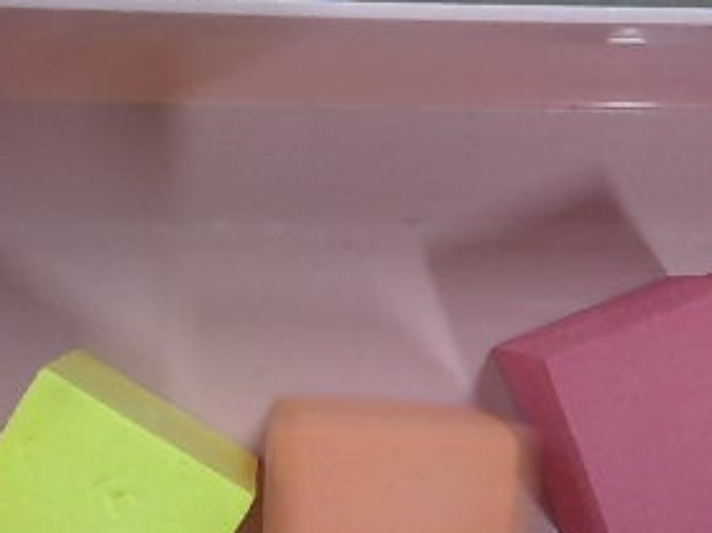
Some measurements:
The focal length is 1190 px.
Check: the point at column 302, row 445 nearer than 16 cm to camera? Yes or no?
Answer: No
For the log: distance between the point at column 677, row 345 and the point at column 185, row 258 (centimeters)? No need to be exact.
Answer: It comes to 15 cm.
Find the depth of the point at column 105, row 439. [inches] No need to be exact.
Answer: It's 12 in away.
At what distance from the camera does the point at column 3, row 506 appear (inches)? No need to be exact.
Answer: About 12 in.
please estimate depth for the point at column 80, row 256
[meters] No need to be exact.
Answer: Depth: 0.36 m.
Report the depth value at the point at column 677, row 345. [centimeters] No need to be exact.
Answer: That's 32 cm.
